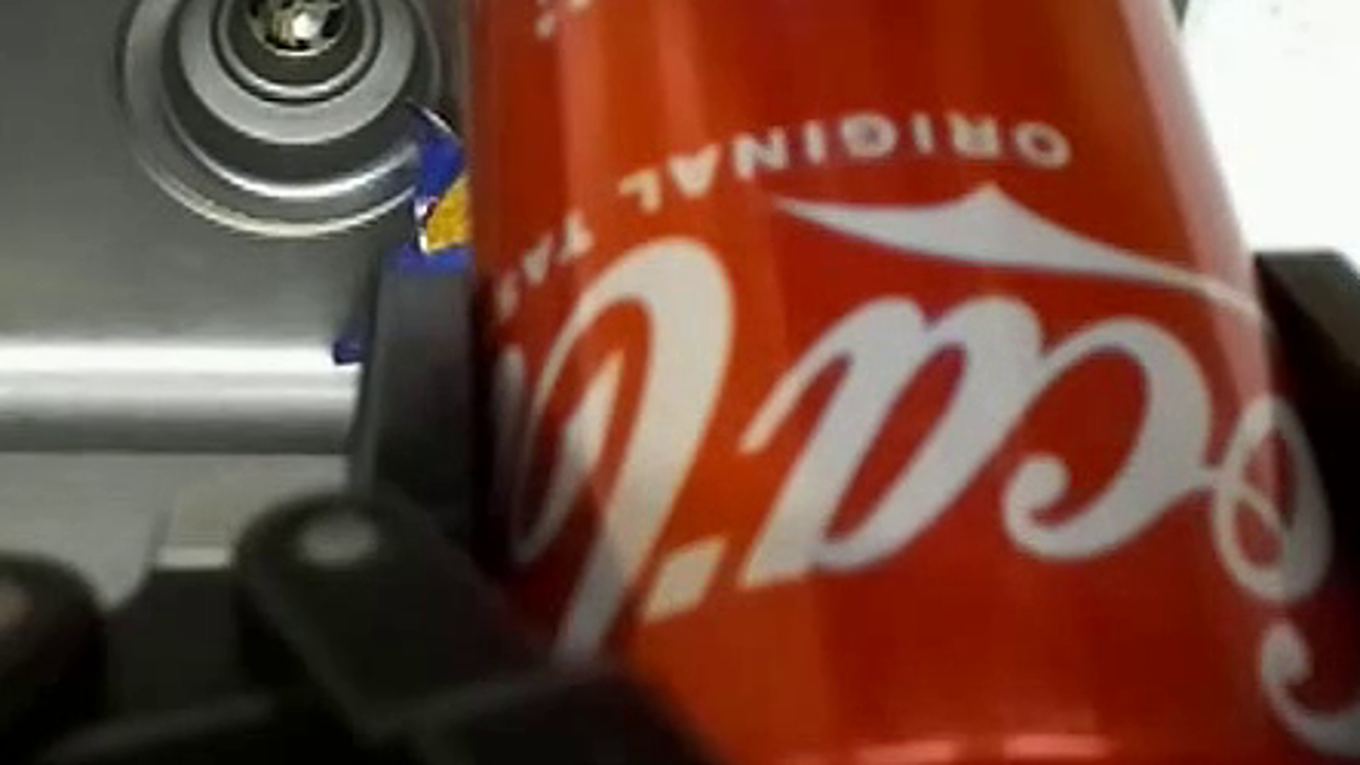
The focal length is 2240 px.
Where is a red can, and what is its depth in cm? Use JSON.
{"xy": [910, 502], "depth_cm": 13.0}
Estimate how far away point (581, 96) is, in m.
0.159
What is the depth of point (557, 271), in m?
0.152
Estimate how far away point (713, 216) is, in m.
0.145
